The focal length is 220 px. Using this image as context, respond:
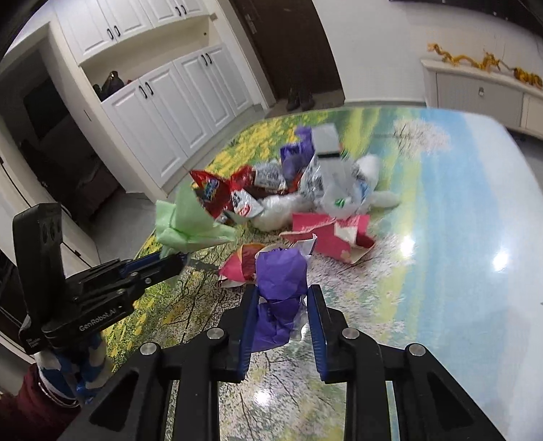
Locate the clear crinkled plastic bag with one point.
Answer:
[335,182]

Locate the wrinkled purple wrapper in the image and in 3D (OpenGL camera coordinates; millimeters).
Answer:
(278, 276), at (4, -30, -117)

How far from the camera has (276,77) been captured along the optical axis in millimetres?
2103

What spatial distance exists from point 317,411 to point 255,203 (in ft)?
0.65

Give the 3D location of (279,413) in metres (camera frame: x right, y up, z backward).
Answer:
(0.004, -0.135, -0.113)

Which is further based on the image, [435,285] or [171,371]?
[435,285]

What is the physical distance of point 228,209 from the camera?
27.0cm

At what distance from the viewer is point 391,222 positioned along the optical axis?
187 mm

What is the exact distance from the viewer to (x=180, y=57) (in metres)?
1.43

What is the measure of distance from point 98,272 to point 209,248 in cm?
13.7

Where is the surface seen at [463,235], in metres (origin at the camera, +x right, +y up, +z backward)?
(0.171, -0.010, -0.143)

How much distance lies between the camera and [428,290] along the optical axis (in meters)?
0.13

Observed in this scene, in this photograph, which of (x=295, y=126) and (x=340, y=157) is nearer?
(x=340, y=157)

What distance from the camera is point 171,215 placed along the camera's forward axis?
0.603 ft

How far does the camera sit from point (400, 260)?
15.9cm

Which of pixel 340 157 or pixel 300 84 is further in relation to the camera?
pixel 300 84

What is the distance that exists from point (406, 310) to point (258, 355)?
11.9cm

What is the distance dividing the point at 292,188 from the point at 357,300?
133 millimetres

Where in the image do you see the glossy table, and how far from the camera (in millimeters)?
(457, 241), 144 millimeters

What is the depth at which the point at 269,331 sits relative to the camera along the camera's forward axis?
0.11 metres
